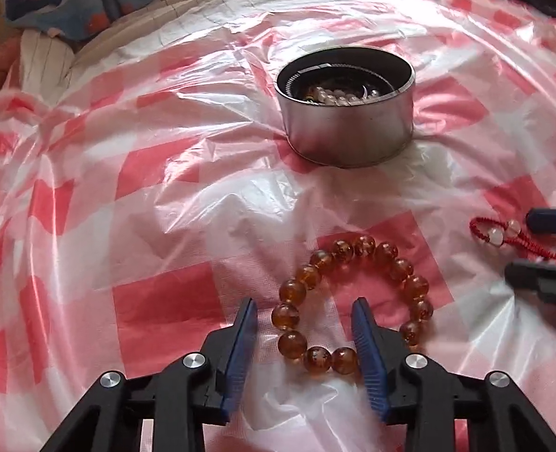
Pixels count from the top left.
Q: What is the range offset of pixel (431, 246) behind pixel (463, 406) (cm)? No need to be exact.
A: 8 centimetres
Q: Quick check: how far is the round metal tin at (346, 116) from the red-and-white checked plastic sheet at (163, 302) (cm)? No need to be exact.
A: 14 centimetres
Q: Quick sanity check: the red-and-white checked plastic sheet at (163, 302) more than 20 centimetres out from the camera? Yes or no?
A: no
